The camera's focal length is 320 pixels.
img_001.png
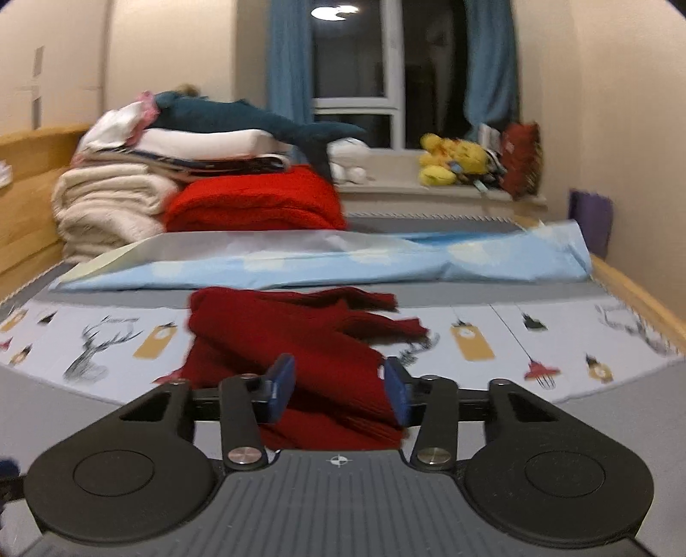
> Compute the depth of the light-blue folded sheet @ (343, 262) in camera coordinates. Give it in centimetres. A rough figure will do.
86
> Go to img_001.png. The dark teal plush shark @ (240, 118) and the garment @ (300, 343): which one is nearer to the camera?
garment
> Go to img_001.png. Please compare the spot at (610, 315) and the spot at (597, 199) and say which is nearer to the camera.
spot at (610, 315)
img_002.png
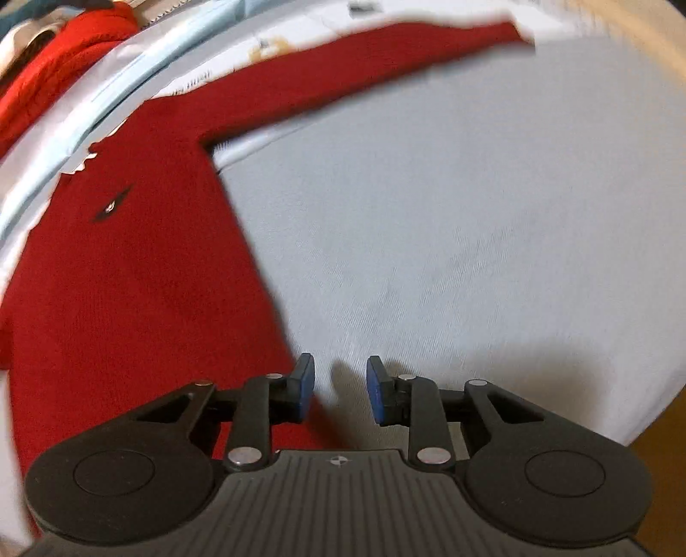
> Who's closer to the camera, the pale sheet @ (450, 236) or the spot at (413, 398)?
spot at (413, 398)
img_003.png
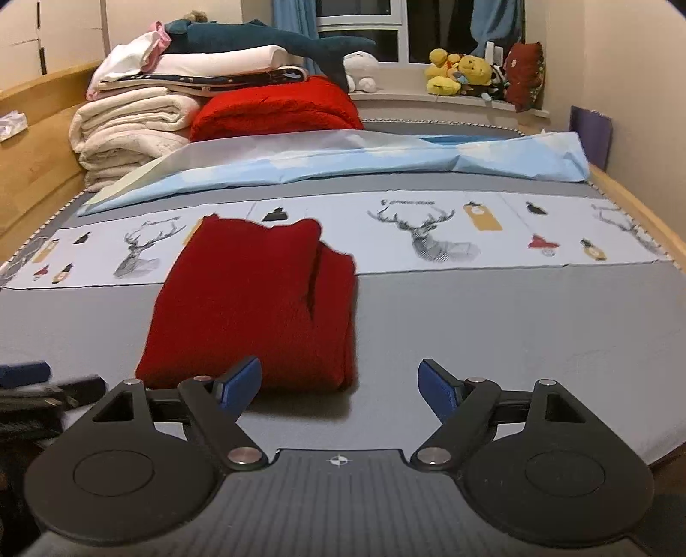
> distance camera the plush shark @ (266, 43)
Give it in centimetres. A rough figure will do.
87
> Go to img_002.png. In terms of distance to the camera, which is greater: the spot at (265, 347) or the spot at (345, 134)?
spot at (345, 134)
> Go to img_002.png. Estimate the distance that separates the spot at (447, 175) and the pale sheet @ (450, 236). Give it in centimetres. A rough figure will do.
5
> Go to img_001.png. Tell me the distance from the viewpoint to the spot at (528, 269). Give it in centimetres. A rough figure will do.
78
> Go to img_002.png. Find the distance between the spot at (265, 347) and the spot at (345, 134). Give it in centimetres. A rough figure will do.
20
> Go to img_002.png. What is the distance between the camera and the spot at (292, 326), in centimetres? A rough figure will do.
22
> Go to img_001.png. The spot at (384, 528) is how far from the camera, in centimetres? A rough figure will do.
4
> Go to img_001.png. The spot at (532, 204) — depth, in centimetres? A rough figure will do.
129
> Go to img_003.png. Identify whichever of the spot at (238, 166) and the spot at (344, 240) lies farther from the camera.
spot at (238, 166)
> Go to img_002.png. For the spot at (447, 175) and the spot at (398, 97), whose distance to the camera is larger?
spot at (398, 97)
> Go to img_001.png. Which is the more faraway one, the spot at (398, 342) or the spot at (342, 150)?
spot at (342, 150)
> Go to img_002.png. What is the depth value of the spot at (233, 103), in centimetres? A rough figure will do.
30
